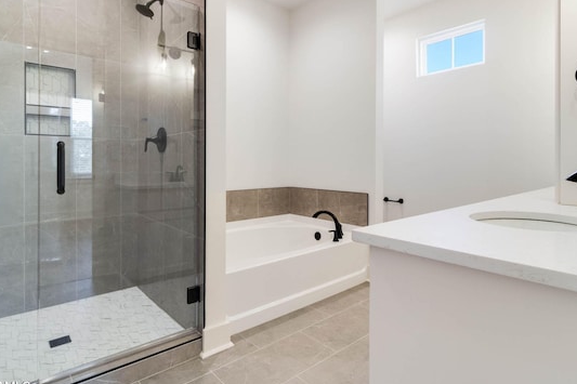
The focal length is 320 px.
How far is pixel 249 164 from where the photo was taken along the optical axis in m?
3.24

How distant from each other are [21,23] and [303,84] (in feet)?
7.75

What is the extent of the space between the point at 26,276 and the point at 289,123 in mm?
2643

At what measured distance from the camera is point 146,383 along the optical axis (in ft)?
5.24

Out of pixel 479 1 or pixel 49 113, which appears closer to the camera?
pixel 49 113

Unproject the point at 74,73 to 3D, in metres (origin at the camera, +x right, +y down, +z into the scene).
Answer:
(-1.55, -0.86, 2.20)

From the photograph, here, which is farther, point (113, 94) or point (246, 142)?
point (246, 142)

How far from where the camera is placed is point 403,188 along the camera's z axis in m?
3.61

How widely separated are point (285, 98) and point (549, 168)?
250 cm

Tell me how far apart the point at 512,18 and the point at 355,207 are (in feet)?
7.11

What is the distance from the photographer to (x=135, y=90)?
95.5 inches

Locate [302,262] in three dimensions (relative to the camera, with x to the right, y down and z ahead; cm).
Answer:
(10, 53, 243)

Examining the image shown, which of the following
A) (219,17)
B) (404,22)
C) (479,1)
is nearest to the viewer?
(219,17)

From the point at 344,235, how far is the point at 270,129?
1.36 meters

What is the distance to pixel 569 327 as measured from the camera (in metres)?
0.62

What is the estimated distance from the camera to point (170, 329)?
192cm

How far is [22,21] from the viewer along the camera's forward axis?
6.57 ft

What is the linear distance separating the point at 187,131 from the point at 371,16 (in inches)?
76.0

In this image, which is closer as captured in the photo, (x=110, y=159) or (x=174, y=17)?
(x=174, y=17)

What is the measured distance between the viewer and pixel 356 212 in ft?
9.61

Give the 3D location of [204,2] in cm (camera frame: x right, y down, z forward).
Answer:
(-48, -108, 175)

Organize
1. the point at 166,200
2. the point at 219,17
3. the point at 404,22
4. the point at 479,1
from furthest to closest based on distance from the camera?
the point at 404,22, the point at 479,1, the point at 166,200, the point at 219,17

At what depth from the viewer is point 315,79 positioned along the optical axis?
3.23 m
